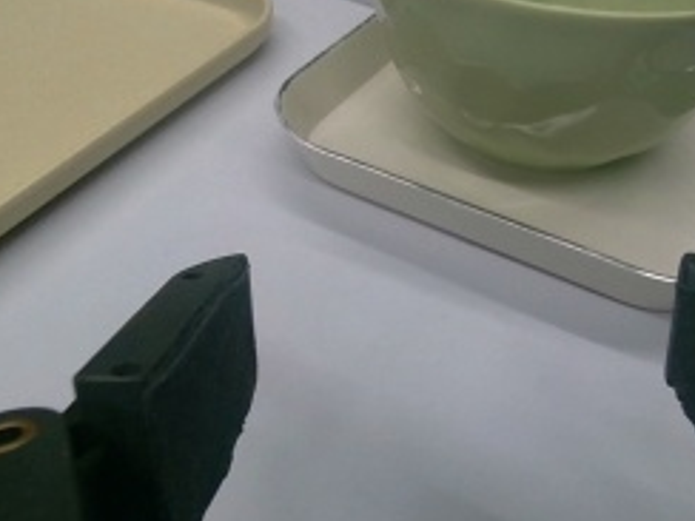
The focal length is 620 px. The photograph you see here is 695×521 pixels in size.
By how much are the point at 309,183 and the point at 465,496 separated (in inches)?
4.21

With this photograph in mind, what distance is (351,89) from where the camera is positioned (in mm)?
225

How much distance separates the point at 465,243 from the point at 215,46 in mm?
137

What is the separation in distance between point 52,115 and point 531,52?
16.2 cm

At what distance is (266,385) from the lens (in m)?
0.149

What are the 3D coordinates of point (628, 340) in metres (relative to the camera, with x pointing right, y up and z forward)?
(0.073, -0.021, 0.154)

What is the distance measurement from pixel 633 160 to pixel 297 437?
0.142 m

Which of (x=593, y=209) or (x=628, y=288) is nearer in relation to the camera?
(x=628, y=288)

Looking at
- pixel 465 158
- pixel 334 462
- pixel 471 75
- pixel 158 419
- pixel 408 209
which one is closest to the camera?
pixel 158 419

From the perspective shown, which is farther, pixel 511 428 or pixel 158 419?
pixel 511 428

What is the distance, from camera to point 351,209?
0.621 feet

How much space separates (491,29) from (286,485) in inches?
4.38

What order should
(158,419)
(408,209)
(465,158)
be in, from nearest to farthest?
(158,419) → (408,209) → (465,158)

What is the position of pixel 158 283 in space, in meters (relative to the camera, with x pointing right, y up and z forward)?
(-0.050, -0.006, 0.171)

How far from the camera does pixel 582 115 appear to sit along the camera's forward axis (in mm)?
154

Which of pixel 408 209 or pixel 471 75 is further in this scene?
pixel 408 209

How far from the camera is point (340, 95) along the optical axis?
22.1 cm

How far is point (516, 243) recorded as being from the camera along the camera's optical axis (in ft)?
0.542

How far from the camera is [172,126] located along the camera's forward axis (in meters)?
0.218

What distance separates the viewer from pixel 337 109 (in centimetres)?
22.0

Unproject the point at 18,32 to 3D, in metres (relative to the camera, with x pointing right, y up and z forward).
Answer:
(-0.130, 0.091, 0.257)

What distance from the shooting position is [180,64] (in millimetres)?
241

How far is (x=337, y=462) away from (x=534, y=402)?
0.157 feet
